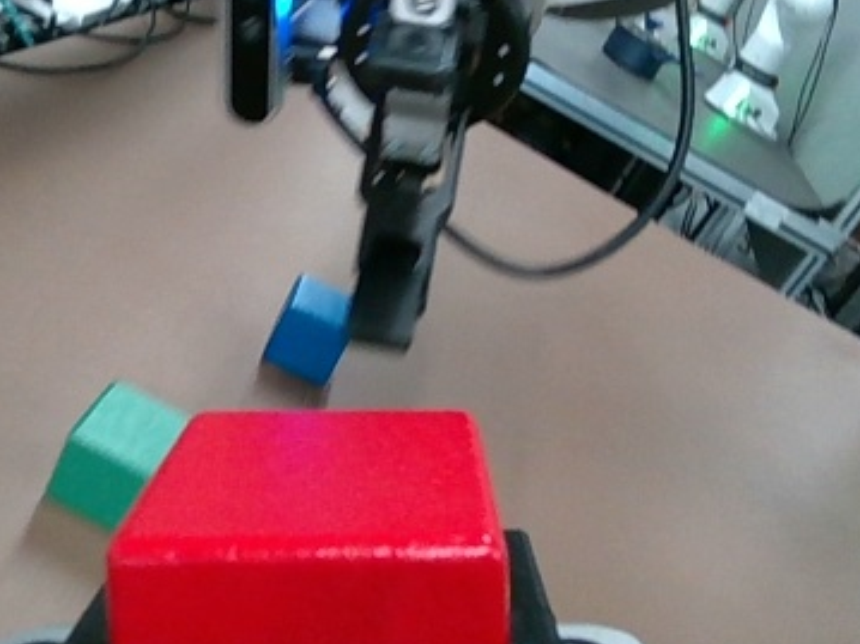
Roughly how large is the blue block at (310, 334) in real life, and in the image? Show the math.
True span ≈ 6.8 cm
Edge pixels: (292, 375), (332, 288)
Span in the image = sqrt((332 - 292)^2 + (375 - 288)^2) = 96 px
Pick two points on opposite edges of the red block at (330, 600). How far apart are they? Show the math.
True span ≈ 4.9 cm
Edge pixels: (108, 600), (509, 600)
Span in the image = 509 - 108 = 401 px
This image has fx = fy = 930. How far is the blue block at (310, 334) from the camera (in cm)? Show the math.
Depth = focal length * true span / span in the image = 930 * 6.8 / 96 = 65.9 cm
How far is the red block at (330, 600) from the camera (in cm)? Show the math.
Depth = focal length * true span / span in the image = 930 * 4.9 / 401 = 11.4 cm
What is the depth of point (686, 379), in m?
0.984
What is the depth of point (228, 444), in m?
0.147
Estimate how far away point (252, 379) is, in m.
0.642
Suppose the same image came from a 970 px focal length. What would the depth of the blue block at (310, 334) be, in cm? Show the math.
Depth = focal length * true span / span in the image = 970 * 6.8 / 96 = 68.7 cm
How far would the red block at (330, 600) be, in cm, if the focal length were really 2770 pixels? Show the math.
Depth = focal length * true span / span in the image = 2770 * 4.9 / 401 = 33.8 cm
